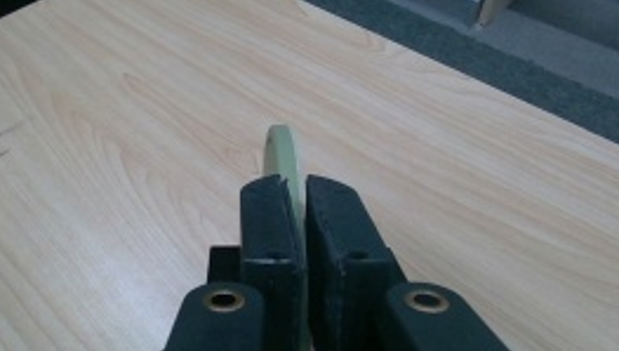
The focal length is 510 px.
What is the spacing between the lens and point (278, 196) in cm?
9.9

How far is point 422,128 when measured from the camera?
0.380 meters

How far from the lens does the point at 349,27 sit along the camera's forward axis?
1.518 ft

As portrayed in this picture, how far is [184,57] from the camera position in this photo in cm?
42.5

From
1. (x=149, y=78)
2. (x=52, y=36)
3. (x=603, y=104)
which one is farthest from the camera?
(x=603, y=104)

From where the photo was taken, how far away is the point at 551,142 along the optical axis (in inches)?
14.88

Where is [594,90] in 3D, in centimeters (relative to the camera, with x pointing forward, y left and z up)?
(134.4, -69.2, 20.7)

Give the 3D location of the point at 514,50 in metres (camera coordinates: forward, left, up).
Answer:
(1.440, -0.540, 0.332)

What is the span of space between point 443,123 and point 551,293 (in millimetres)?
140

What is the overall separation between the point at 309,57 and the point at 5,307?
292 mm

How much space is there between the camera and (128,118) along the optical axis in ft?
1.223

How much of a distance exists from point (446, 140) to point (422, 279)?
0.385 feet

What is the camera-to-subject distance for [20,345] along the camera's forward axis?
255mm

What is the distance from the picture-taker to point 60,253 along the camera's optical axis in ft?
0.963

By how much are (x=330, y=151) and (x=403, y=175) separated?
0.051 meters

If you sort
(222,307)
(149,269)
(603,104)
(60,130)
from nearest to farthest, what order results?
(222,307), (149,269), (60,130), (603,104)

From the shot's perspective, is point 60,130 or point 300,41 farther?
point 300,41

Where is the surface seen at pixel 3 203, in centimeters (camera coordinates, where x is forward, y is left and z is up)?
(31.4, 20.1, -1.8)

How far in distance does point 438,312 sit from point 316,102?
0.333 metres

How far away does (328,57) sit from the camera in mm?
432

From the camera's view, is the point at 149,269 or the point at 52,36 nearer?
the point at 149,269

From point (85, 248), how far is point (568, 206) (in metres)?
0.301

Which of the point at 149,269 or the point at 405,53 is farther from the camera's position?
the point at 405,53
